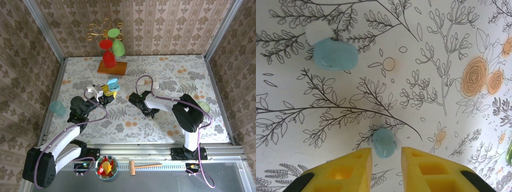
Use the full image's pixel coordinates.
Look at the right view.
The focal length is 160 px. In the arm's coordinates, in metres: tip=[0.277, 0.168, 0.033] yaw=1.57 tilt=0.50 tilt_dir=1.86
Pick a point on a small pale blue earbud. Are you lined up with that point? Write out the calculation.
Small pale blue earbud: at (384, 142)
Where the gripper would land: (372, 138)
Offset right in the picture ≈ 0.007 m
Offset up in the picture ≈ -0.004 m
Picture right, in the arm's axes = (cos(yaw), sin(yaw)) = (cos(1.57), sin(1.57)) = (0.001, 1.000)
Picture up, in the arm's axes = (-sin(yaw), cos(yaw)) = (-1.000, 0.001)
Move = offset right × picture right + offset up × picture up = 0.007 × (0.001, 1.000) + (-0.004) × (-1.000, 0.001) = (0.004, 0.007) m
New position = tip + move = (0.277, 0.168) + (0.004, 0.007) = (0.281, 0.175) m
Distance to move = √(0.004² + 0.007²) = 0.008 m
Lined up (within 0.02 m)? 0.008 < 0.02, so yes
